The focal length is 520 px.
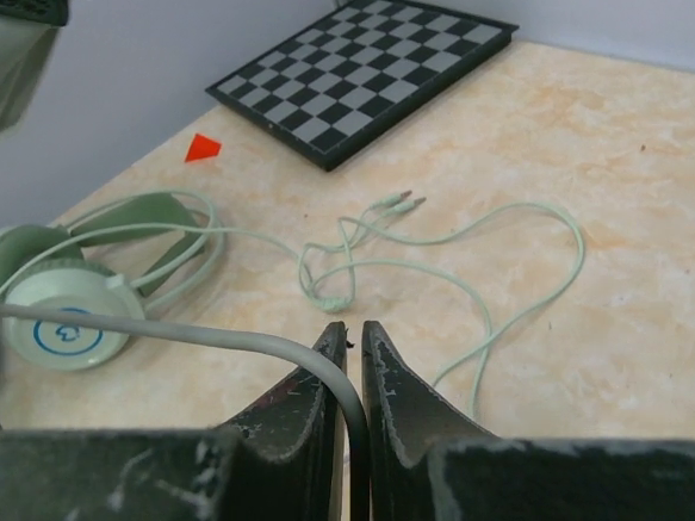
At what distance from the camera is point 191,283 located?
50.4 centimetres

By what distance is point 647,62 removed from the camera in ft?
1.847

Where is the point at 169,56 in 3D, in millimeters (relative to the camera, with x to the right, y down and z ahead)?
(-250, -287, 735)

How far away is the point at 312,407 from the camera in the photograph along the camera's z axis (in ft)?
0.283

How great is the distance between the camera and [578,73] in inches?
22.36

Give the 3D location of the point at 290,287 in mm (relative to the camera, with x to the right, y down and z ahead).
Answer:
(-52, 25, 480)

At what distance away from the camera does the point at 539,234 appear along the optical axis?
436mm

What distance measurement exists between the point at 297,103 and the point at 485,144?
0.835 ft

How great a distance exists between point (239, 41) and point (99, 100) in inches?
8.79

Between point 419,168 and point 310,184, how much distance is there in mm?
121

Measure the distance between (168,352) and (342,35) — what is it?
1.714ft

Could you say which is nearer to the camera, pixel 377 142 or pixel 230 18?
pixel 377 142

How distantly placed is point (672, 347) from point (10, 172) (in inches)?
29.59

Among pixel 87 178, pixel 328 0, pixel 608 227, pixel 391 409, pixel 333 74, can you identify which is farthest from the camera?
pixel 328 0

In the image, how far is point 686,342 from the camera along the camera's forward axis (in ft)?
1.110

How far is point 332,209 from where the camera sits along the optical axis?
535mm

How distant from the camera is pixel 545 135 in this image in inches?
20.34

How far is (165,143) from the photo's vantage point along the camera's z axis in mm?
730

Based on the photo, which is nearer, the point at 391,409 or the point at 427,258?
the point at 391,409

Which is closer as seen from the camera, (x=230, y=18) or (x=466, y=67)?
(x=466, y=67)

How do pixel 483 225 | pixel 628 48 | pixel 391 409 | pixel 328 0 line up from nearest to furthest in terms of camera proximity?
1. pixel 391 409
2. pixel 483 225
3. pixel 628 48
4. pixel 328 0

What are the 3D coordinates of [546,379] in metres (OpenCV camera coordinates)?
(0.138, 0.083, 0.351)

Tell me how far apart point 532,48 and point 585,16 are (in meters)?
0.068
